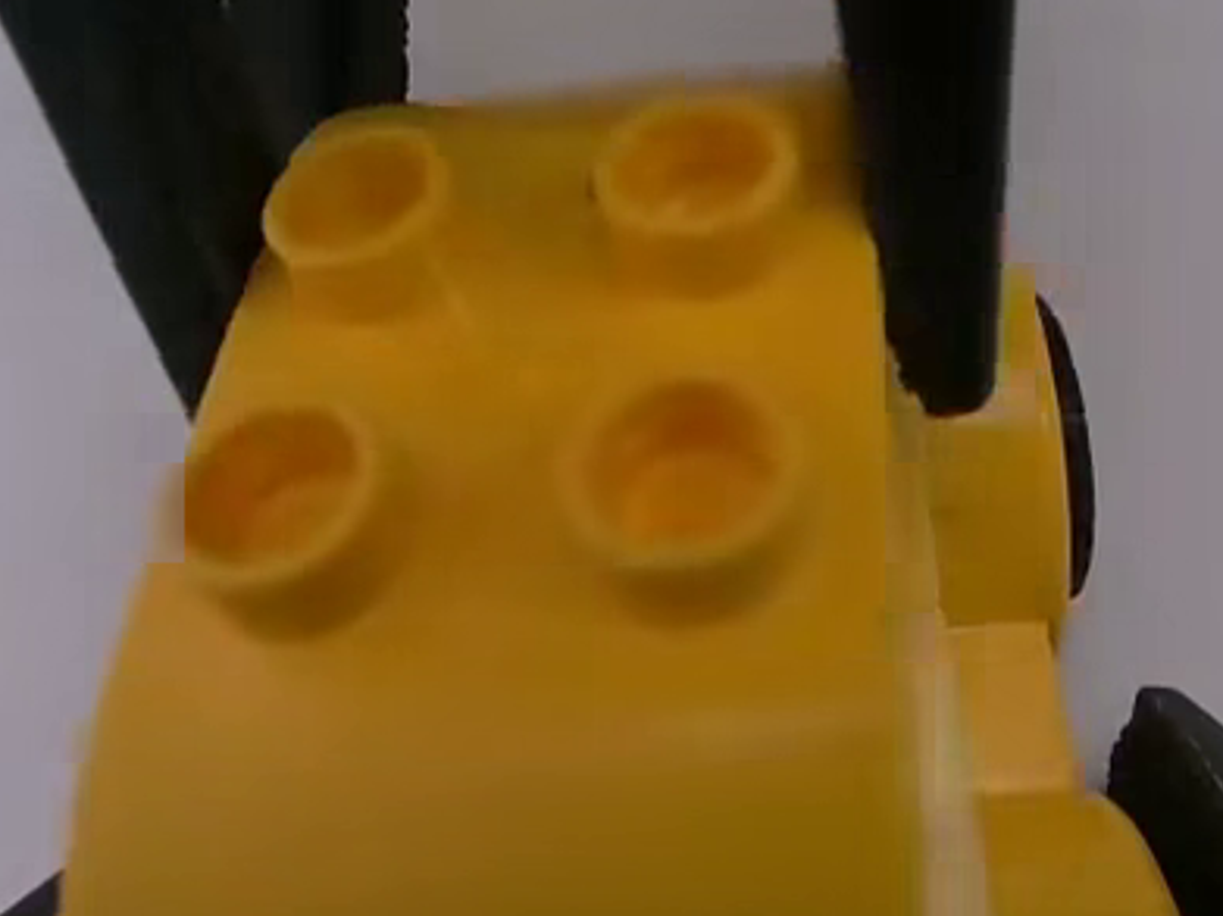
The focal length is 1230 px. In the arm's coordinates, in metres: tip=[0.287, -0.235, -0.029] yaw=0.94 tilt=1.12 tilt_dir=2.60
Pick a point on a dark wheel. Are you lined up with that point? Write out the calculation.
Dark wheel: pixel (1074, 445)
Going straight down, the gripper lands at: (718, 767)
Error right in the image ≈ 0.030 m
Error up in the image ≈ 0.021 m
Image right, in the arm's axes = (cos(yaw), sin(yaw)) = (cos(0.94), sin(0.94)) = (0.590, 0.808)
Image up, in the arm's axes = (-sin(yaw), cos(yaw)) = (-0.808, 0.590)
Move = error right * image right + error up * image up = 0.030 * (0.590, 0.808) + 0.021 * (-0.808, 0.590) = (0.001, 0.037) m
New position = tip + move = (0.287, -0.235) + (0.001, 0.037) = (0.288, -0.198) m
Length of the move = sqrt(0.001^2 + 0.037^2) = 0.037 m
Lined up (within 0.02 m)? 0.037 >= 0.02, so no
